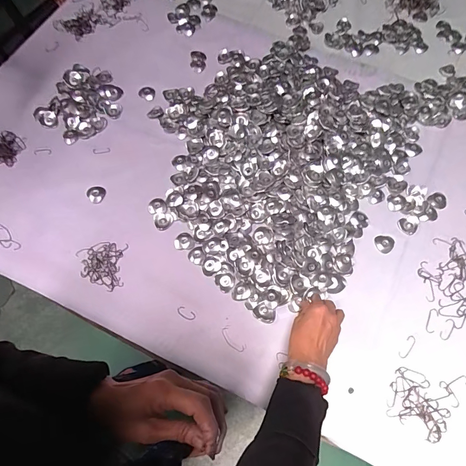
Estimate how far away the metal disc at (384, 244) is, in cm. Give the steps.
Edge pixels: (374, 242), (394, 242)
Real size: about 3.9 cm
Apparent size = 394 - 374 = 20 px
Focal length: about 340 px
Distance from the camera = focal length * real size / apparent size = 340 * 3.9 / 20 = 66.3 cm
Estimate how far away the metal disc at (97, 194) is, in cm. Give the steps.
Edge pixels: (86, 194), (106, 194)
Real size: about 4.0 cm
Apparent size = 106 - 86 = 20 px
Distance from the camera = focal length * real size / apparent size = 340 * 4.0 / 20 = 68.0 cm
